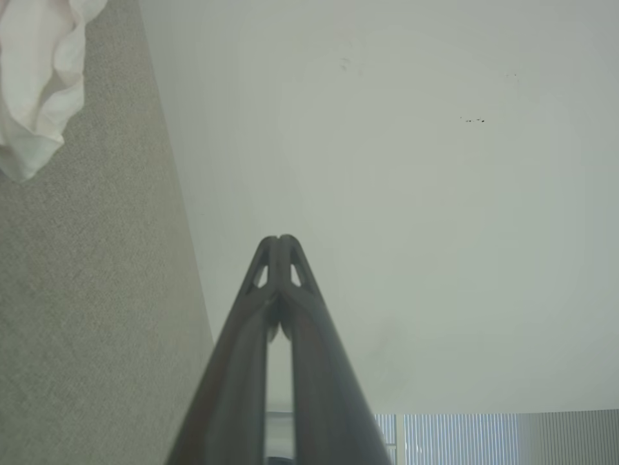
(1) Give the depth of the spot at pixel (x=33, y=261) relative to the camera. Use millimetres.
Solution: 151 mm
(2) Estimate the extra distance from the camera to the spot at pixel (x=536, y=147) compared with the spot at pixel (x=302, y=42). Use millimetres.
Solution: 120 mm
(3) Which would the camera see as farther away: the spot at pixel (x=350, y=313) or the spot at pixel (x=408, y=143)?
Solution: the spot at pixel (x=350, y=313)
